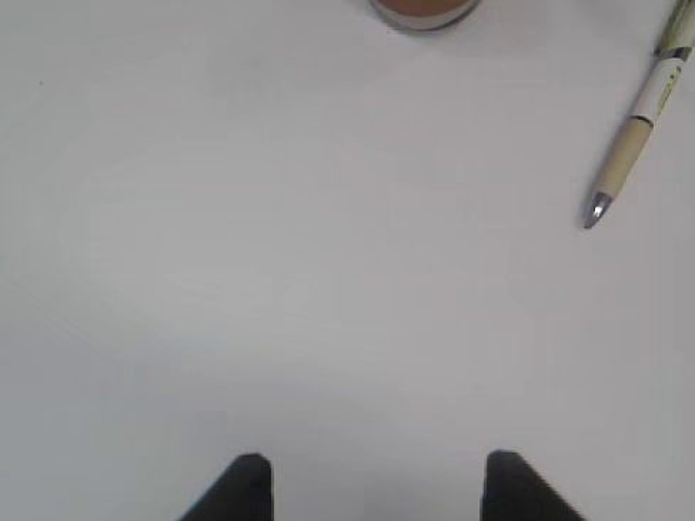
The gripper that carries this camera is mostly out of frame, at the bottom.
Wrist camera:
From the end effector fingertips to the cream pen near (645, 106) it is 0.272 m.
